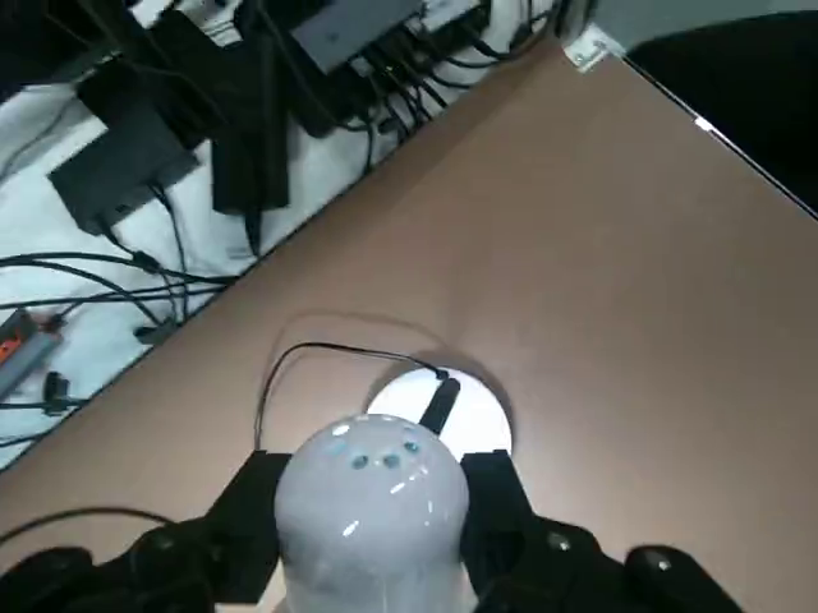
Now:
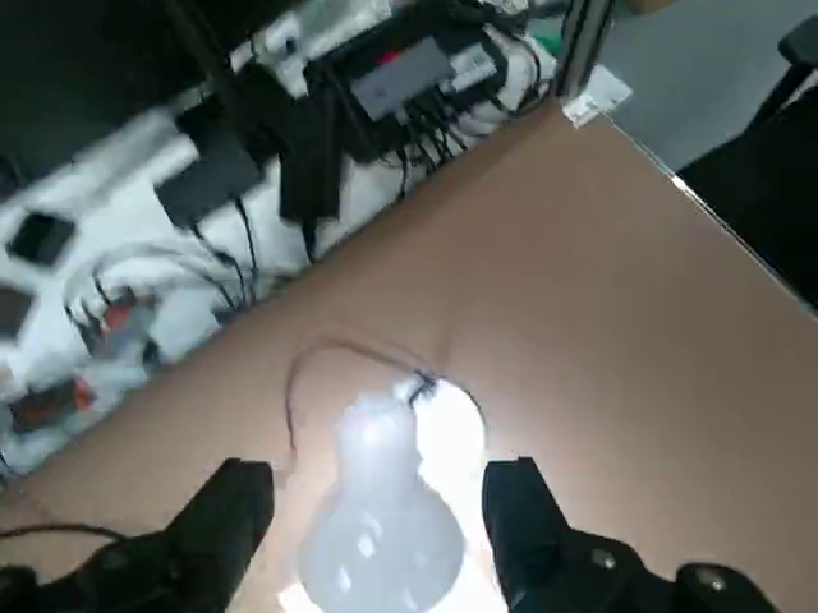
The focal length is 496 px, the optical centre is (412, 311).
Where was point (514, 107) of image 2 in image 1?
[504, 50]
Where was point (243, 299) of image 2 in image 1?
[172, 311]
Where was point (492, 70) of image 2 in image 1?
[472, 3]
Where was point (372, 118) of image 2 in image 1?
[323, 69]
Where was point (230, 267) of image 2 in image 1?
[154, 273]
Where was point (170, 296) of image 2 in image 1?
[78, 317]
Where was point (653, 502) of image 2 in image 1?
[720, 546]
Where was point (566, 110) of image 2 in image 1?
[569, 51]
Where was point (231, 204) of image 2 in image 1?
[152, 195]
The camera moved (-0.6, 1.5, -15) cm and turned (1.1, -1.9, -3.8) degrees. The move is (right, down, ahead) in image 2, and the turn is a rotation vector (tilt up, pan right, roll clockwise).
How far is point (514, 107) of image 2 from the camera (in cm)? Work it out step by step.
Match in image 1: (504, 50)
Lens distortion: small
Without the rotation = (504, 50) rotated by (-1.1, 1.9, 3.8) degrees = (537, 67)
Shift in y = 67 − 107 = -40 px
Pixels from centre = 67 − 311 = -244 px
Depth = (focal length × move down − pixels from centre × move ahead) / shift = (496 × 1.5 − (-244) × (-15)) / (-40) = (744 − 3660) / (-40) = -2916 / (-40) = 72.9 cm
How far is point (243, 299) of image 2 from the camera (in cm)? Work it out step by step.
Match in image 1: (172, 311)
Lens distortion: small
Without the rotation = (172, 311) rotated by (-1.1, 1.9, 3.8) degrees = (192, 305)
Shift in x = 192 − 243 = -51 px
Pixels from centre = 192 − 412 = -220 px
Depth = (focal length × move right − pixels from centre × move ahead) / shift = (496 × (-0.6) − (-220) × (-15)) / (-51) = (-297.6 − 3300) / (-51) = -3597.6 / (-51) = 70.5 cm
